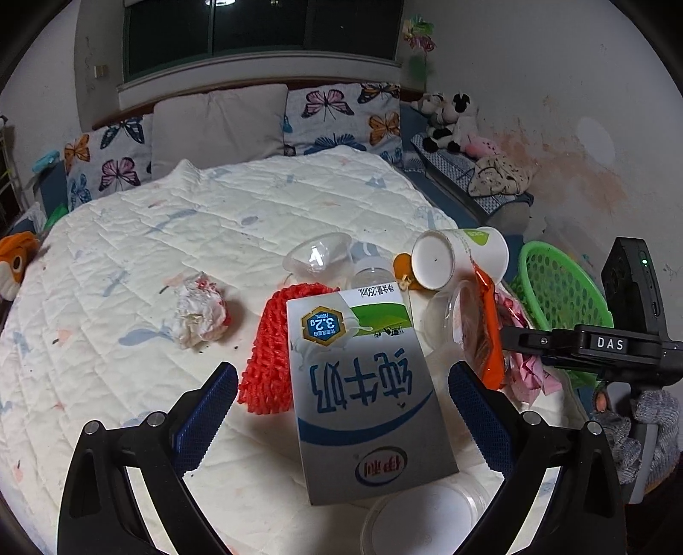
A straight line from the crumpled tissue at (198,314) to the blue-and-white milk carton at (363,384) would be 13.0cm long.
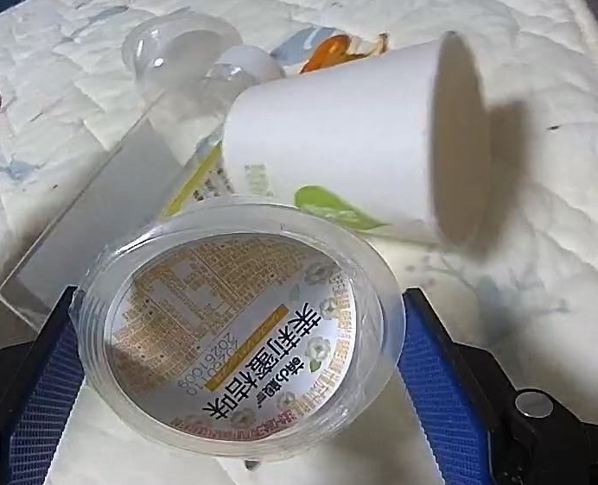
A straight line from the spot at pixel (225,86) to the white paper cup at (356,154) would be 12.2cm long.
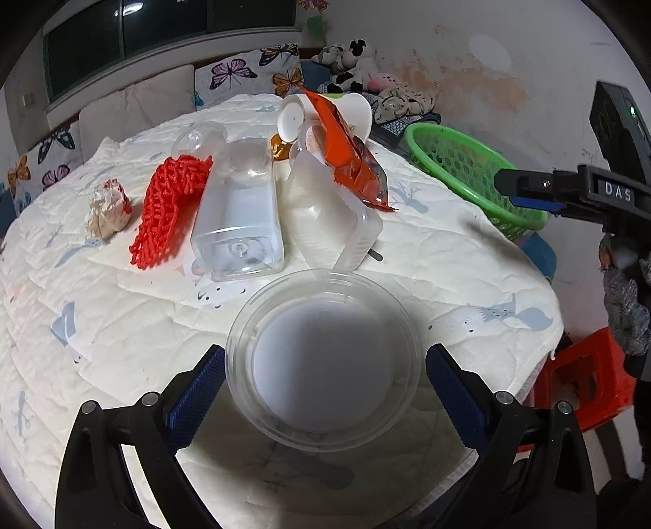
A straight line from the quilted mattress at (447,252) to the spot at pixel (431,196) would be 7.7cm long.
